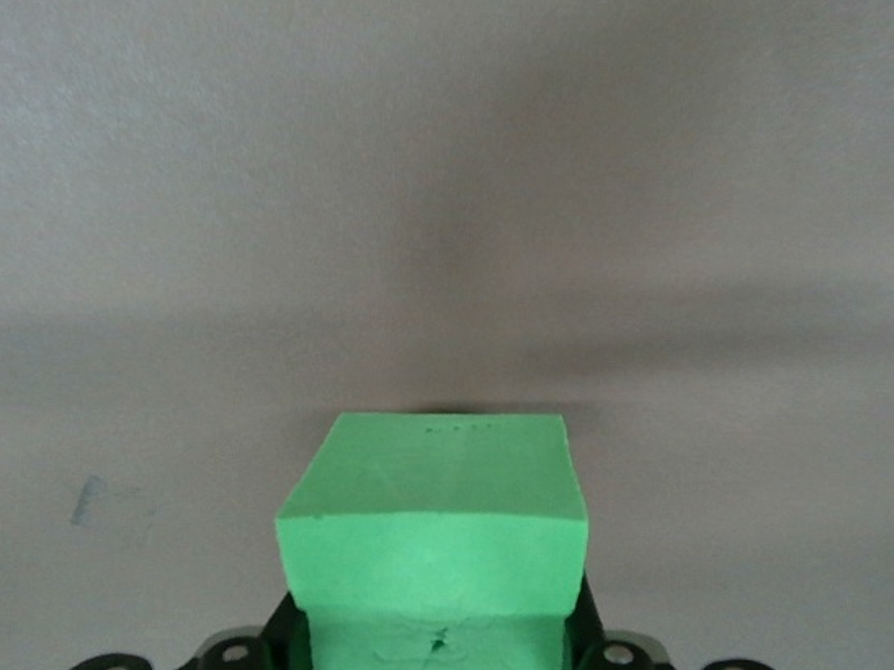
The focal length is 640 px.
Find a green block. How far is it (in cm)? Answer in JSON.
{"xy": [432, 531], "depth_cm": 12.1}
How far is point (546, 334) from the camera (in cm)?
20.2
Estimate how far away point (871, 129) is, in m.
0.192
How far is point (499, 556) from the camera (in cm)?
12.3
